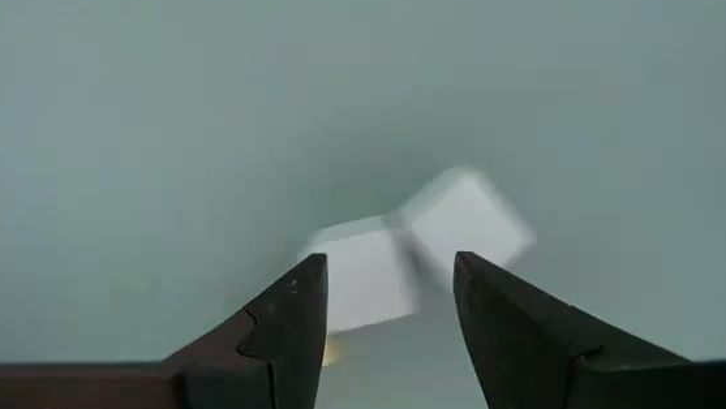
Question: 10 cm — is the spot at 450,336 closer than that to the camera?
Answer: No

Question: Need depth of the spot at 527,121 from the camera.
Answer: 16.0 cm

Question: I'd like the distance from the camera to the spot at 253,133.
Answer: 15.5 cm

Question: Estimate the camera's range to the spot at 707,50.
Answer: 15.8 cm

